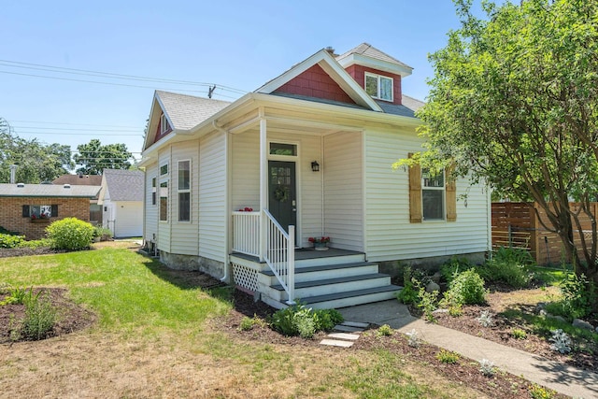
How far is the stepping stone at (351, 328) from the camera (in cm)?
470.7
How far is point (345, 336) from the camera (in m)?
4.418
